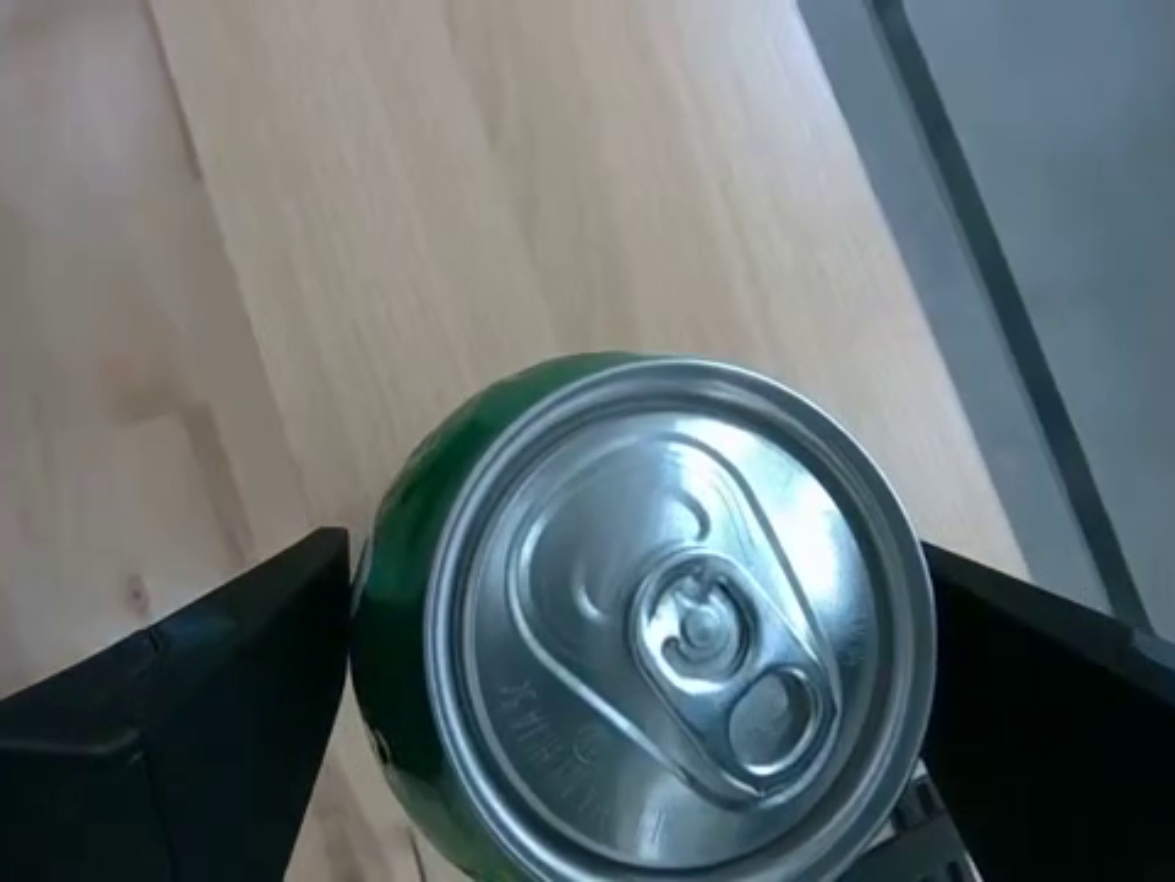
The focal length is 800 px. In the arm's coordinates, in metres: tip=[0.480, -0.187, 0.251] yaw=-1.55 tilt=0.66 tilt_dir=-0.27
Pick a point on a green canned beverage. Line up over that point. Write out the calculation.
Green canned beverage: pixel (632, 616)
Where the gripper would land: (630, 567)
Gap right in the image ~ -0.009 m
Gap up in the image ~ -0.008 m
Image right, in the arm's axes = (cos(yaw), sin(yaw)) = (cos(-1.55), sin(-1.55)) = (0.021, -1.000)
Image up, in the arm's axes = (-sin(yaw), cos(yaw)) = (1.000, 0.021)
Move = gap right * image right + gap up * image up = -0.009 * (0.021, -1.000) + (-0.008) * (1.000, 0.021) = (-0.008, 0.009) m
Target = tip + move = (0.480, -0.187) + (-0.008, 0.009) = (0.472, -0.178) m
Length of the move = sqrt((-0.008)**2 + 0.009**2) = 0.012 m
Lined up already (within 0.02 m)? 0.012 < 0.02, so yes
